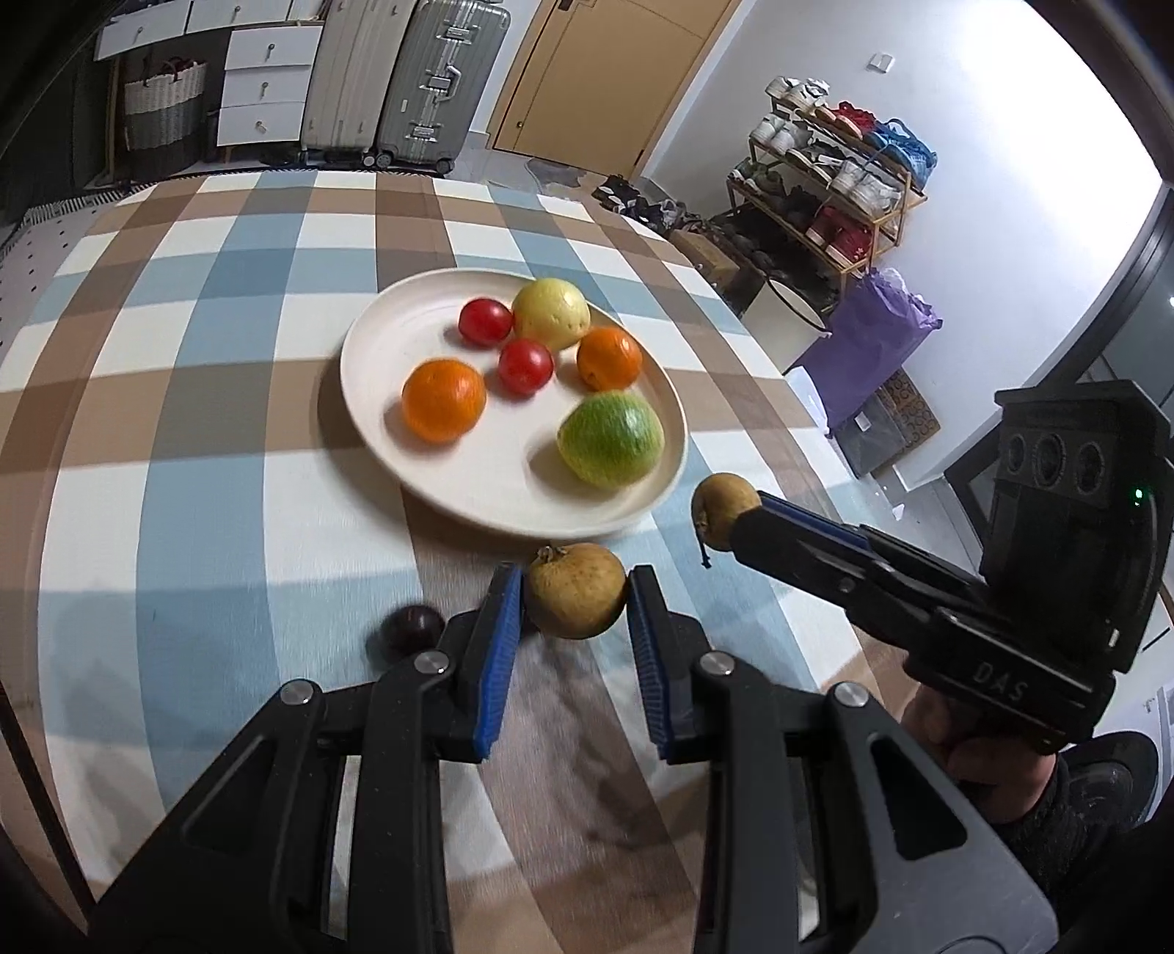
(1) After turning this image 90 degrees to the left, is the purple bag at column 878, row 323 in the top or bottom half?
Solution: top
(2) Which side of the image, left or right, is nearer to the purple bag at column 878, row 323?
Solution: right
